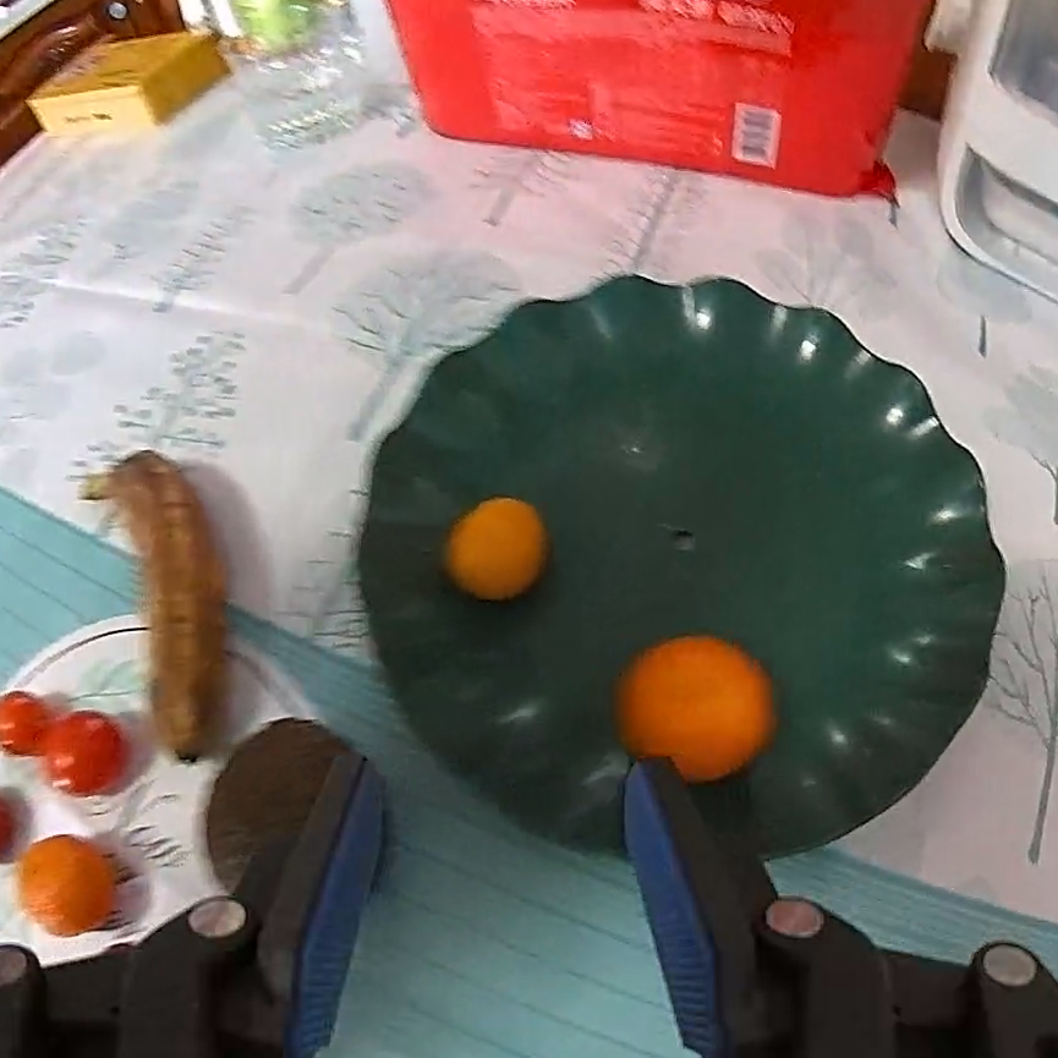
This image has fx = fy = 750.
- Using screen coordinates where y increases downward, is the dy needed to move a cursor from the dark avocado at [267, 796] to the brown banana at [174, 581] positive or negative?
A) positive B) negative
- B) negative
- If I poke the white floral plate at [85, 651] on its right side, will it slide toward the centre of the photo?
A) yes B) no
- B) no
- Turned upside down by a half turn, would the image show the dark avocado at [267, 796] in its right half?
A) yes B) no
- A) yes
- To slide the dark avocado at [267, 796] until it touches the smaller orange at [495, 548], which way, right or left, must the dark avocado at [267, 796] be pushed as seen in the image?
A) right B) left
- A) right
